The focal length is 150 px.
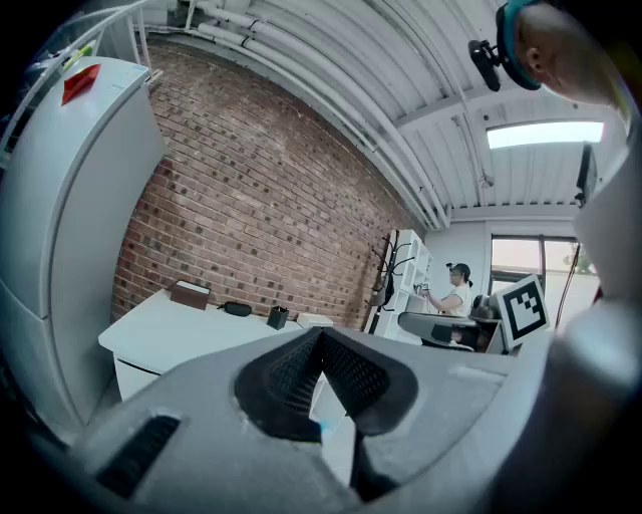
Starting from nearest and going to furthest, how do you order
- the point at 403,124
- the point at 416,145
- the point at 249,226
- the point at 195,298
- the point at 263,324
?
the point at 195,298 < the point at 263,324 < the point at 249,226 < the point at 403,124 < the point at 416,145

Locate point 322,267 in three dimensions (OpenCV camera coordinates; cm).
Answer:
(0.1, 12.0, 126.4)

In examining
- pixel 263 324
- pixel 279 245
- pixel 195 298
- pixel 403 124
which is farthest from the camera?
pixel 403 124

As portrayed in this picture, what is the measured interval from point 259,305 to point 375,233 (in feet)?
4.550

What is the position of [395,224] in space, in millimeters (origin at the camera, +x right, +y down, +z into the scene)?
(1002, -395, 1935)

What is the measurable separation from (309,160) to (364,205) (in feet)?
2.418

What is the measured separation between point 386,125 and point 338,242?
119.2 cm

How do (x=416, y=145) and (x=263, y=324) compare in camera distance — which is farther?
(x=416, y=145)

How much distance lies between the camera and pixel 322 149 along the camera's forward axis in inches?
47.61

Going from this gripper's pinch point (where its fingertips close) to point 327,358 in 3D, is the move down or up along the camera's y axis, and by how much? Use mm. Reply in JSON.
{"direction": "down", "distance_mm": 19}

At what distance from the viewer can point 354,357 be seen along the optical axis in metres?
0.068

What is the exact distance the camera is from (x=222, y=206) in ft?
2.656

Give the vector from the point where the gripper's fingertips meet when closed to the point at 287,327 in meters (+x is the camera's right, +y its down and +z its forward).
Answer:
(-0.241, 0.445, 0.828)

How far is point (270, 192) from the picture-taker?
97.9 centimetres

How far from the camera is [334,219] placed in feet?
4.318

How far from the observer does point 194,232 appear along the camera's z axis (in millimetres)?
726

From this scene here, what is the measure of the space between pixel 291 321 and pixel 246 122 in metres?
1.516

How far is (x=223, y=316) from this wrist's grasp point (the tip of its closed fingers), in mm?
874

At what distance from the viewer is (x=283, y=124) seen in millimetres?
983

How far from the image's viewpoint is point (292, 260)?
110.2 centimetres

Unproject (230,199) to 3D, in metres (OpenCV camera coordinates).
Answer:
(-0.576, -0.338, 0.834)

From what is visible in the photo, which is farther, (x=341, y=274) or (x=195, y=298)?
(x=341, y=274)

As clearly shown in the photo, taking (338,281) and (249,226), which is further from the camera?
(338,281)

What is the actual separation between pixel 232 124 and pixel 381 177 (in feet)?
5.524

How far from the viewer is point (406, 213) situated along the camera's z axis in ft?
7.022

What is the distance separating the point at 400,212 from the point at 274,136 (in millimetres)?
1871

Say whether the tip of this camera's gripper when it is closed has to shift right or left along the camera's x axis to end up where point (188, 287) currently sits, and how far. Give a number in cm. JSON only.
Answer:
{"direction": "left", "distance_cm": 73.9}
